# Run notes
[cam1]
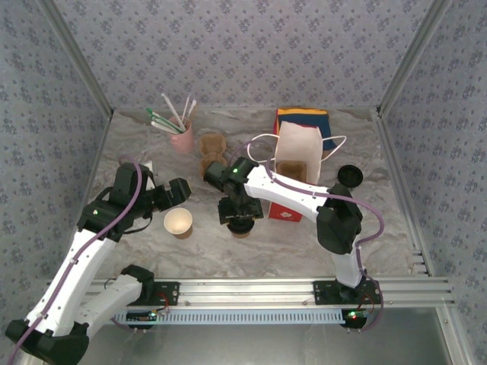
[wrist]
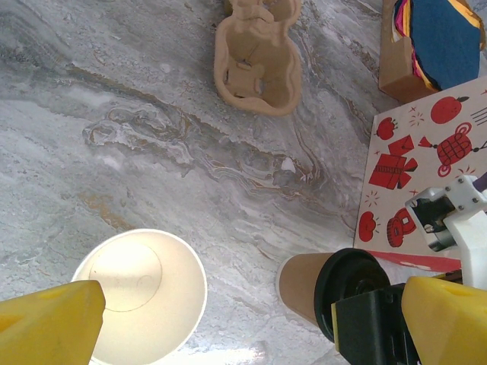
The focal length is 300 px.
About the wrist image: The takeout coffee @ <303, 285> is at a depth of 0.295 m.
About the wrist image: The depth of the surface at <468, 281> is 0.180 m.
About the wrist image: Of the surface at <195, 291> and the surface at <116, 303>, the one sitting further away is the surface at <116, 303>.
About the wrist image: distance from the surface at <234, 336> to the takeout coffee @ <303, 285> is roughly 0.095 m
